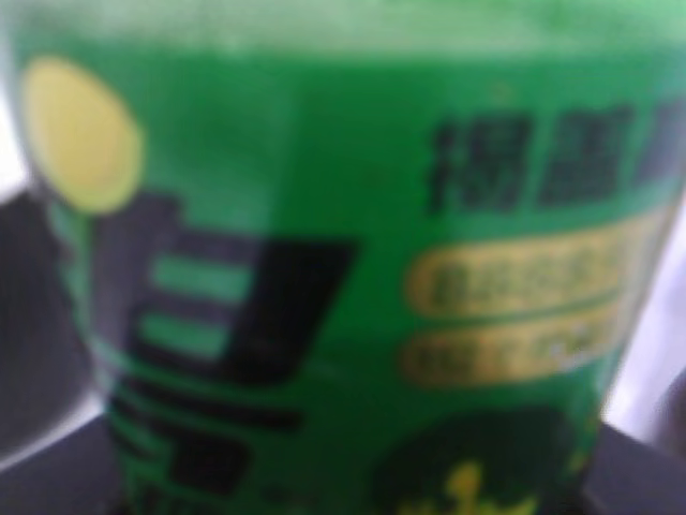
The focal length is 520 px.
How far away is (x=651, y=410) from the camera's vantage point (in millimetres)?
174

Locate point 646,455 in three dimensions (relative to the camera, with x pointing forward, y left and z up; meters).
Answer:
(0.066, -0.037, -0.027)

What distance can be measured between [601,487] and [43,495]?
6.1 cm

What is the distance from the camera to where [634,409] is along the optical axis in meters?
0.17

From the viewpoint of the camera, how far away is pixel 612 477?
0.06 m

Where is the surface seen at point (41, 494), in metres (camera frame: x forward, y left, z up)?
(0.059, 0.034, -0.028)

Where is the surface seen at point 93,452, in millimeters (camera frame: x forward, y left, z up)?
(69, 33, -28)

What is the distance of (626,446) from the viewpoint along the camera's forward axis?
0.223ft

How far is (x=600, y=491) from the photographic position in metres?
0.06

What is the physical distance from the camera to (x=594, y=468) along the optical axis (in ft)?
0.20

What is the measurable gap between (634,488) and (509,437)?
1.3cm

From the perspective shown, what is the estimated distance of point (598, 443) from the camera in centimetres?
6.8

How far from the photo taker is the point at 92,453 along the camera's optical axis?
0.07 m

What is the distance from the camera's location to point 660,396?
17.9 centimetres
